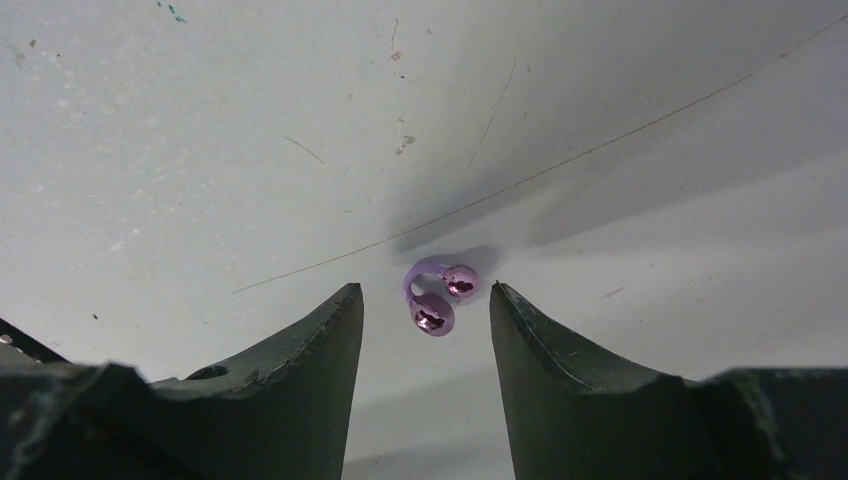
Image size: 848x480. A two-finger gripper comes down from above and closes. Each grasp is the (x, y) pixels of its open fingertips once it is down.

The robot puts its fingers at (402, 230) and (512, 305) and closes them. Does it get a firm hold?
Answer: No

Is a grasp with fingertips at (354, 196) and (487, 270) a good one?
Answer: No

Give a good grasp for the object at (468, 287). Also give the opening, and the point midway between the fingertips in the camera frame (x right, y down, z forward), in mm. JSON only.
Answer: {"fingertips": [[378, 272], [495, 307]], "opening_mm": 50, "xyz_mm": [5, 19, 167]}

